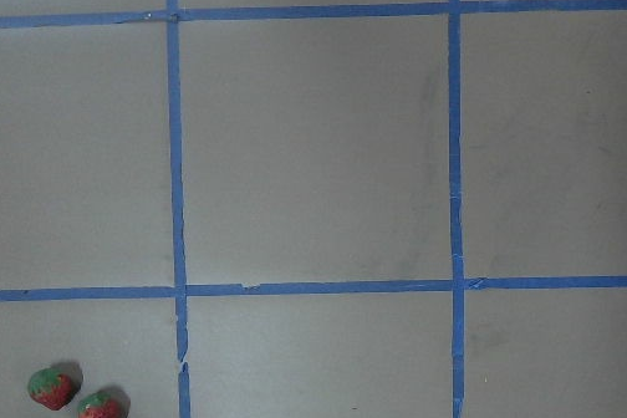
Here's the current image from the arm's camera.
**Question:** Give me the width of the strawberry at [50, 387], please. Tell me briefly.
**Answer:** Best guess: 3.5 centimetres.

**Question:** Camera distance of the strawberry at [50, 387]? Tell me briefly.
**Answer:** 48.3 centimetres.

